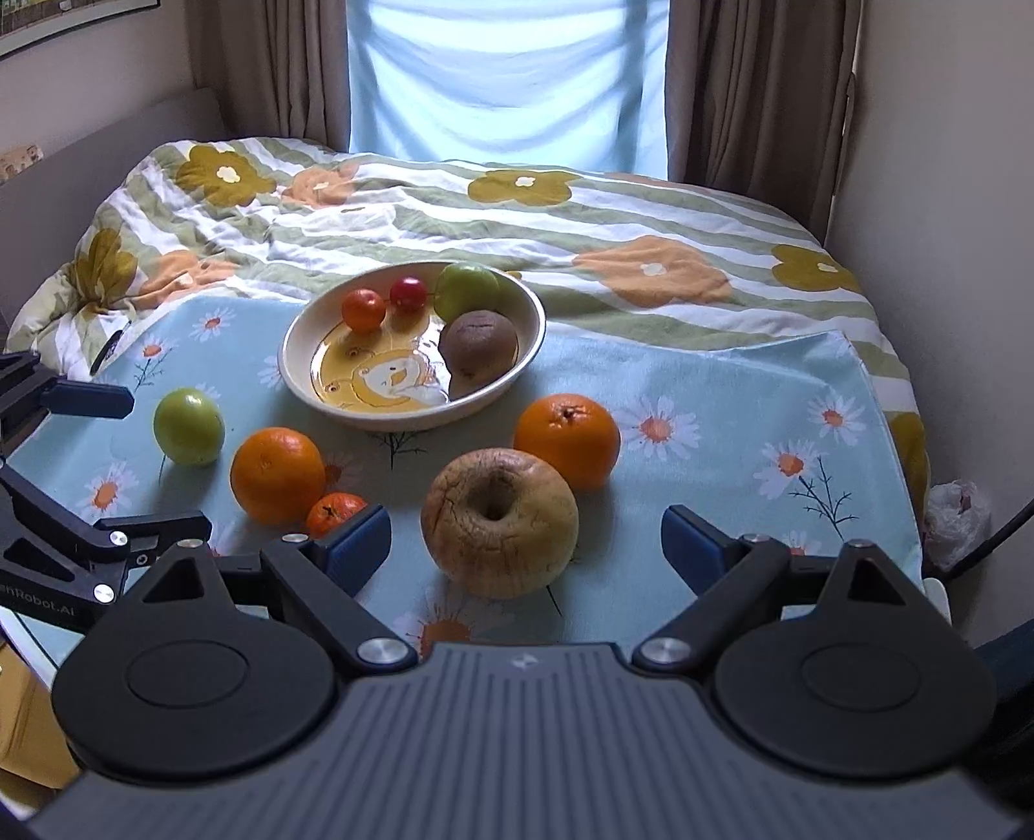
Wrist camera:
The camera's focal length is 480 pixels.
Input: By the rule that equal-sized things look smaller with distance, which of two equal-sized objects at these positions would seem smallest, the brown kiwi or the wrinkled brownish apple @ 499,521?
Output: the brown kiwi
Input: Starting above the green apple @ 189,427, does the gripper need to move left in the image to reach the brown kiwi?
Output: no
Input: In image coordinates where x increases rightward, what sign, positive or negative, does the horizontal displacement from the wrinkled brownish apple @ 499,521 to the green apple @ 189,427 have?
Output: negative
